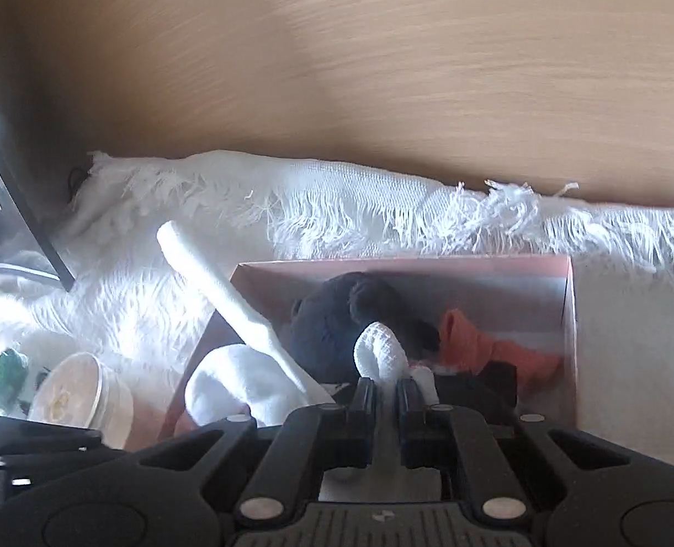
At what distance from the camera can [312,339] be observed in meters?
0.19

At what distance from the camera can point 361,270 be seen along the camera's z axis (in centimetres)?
21.8

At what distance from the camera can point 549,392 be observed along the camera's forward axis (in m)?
0.19

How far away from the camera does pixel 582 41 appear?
0.517 feet

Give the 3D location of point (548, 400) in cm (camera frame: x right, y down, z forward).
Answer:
(10.7, 6.5, 18.4)

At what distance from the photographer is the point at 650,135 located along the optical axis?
6.80 inches

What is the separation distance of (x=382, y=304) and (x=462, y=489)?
0.442 feet

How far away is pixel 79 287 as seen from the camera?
0.35m

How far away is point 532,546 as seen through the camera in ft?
0.14

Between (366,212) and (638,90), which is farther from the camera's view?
(366,212)

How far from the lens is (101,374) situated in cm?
18.6

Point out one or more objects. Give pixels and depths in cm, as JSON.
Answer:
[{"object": "pale wood-grain counter", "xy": [433, 57], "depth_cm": 20.5}]

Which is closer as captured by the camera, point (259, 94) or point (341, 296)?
point (341, 296)

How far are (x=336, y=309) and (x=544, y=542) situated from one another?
0.15m

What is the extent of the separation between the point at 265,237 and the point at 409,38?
16.9 cm

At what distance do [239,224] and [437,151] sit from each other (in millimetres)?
151

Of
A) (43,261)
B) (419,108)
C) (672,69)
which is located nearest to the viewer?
(672,69)

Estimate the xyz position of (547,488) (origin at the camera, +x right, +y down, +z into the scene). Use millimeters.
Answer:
(37, 38, 59)
